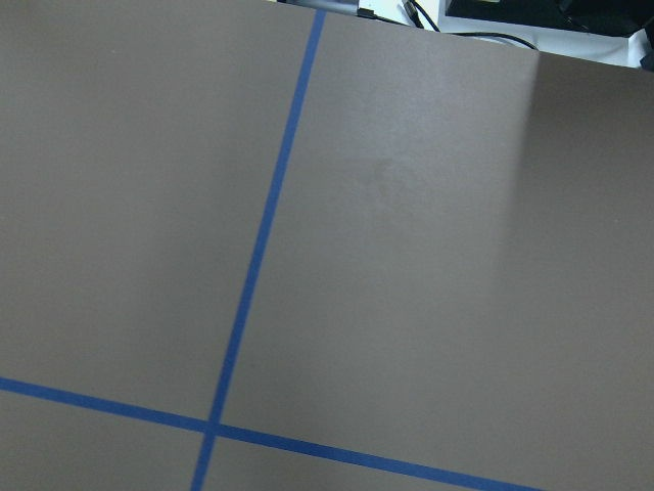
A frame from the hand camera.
> Is the spot at pixel (510, 435) nearer than 570 millimetres to the camera or not? (Y/N)
Y
> Distance of the spot at pixel (117, 340) from the lens?
about 410 millimetres
> Estimate how far from the lens the spot at pixel (588, 134) is.
about 449 millimetres
> does the camera sit more than 200 millimetres from the spot at pixel (45, 191)
(Y/N)
Y
> Say the depth of the spot at pixel (169, 199).
about 431 millimetres
> Is the gap between the camera and the spot at pixel (358, 323) smaller than 250 millimetres? (Y/N)
N
> Check whether the distance from the camera to the spot at pixel (347, 203) is below 300 millimetres. (Y/N)
N
